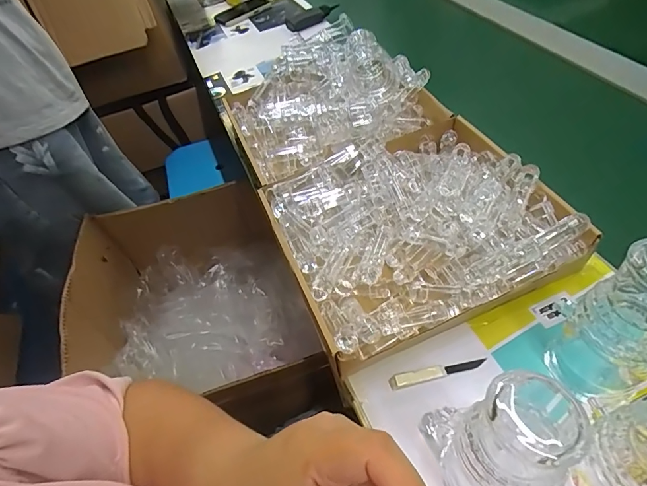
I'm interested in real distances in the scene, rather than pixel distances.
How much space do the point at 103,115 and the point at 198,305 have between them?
24.22 inches

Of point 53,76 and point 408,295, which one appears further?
point 53,76

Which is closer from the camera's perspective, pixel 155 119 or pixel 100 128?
pixel 100 128

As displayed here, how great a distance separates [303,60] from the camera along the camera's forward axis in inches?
29.65

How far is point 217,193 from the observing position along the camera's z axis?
32.98 inches

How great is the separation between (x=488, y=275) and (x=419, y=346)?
4.13 inches

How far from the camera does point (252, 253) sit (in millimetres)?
1025

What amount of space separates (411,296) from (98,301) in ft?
2.042

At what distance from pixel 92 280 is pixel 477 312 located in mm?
695

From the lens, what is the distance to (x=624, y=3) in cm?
110.6

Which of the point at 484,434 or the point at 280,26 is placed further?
the point at 280,26

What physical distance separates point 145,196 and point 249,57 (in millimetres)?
450

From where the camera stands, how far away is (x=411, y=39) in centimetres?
135.8

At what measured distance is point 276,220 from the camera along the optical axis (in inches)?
20.44

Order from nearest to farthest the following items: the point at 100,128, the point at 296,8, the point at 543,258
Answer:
the point at 543,258 → the point at 100,128 → the point at 296,8

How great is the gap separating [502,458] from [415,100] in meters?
0.554

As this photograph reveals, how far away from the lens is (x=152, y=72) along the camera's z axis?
106.8 cm

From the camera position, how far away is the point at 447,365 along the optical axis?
16.75 inches

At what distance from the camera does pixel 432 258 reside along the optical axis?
49.4cm

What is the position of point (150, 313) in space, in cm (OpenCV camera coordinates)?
(-38.0, 15.6, 90.0)

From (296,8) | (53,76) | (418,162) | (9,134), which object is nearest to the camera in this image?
(418,162)

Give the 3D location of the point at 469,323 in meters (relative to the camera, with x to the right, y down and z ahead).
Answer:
(0.161, 0.089, 0.453)

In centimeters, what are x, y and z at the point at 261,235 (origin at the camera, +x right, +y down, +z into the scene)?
(-15.1, -1.8, 99.5)
